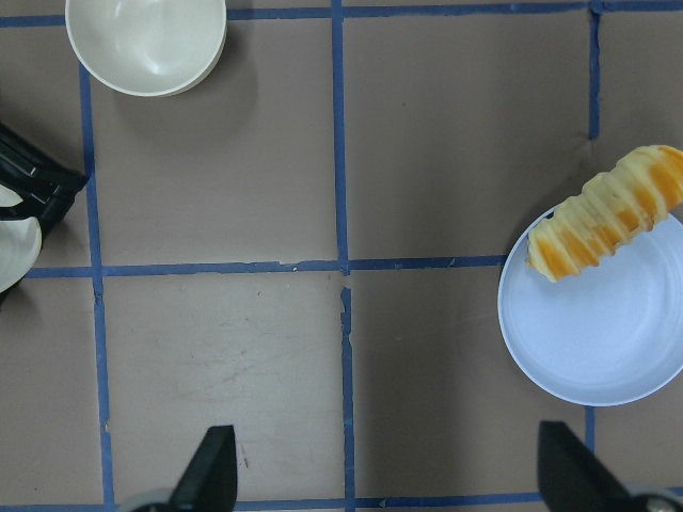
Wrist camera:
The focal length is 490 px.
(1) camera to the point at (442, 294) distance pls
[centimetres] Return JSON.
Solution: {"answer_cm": 48.5}
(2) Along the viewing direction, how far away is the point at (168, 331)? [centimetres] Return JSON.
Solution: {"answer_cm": 48.5}
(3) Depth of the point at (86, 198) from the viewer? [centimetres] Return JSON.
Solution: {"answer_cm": 47.6}
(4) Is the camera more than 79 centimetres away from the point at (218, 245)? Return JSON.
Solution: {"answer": false}
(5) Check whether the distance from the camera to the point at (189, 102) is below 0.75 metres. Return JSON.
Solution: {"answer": true}
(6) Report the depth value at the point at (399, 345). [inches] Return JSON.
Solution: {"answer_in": 19.2}
